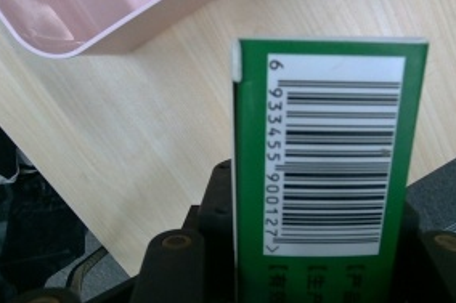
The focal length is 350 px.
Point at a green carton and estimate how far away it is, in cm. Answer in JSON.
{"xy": [323, 196], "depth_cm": 6.6}
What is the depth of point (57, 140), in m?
0.34
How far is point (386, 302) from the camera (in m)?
0.07
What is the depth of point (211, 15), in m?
0.32
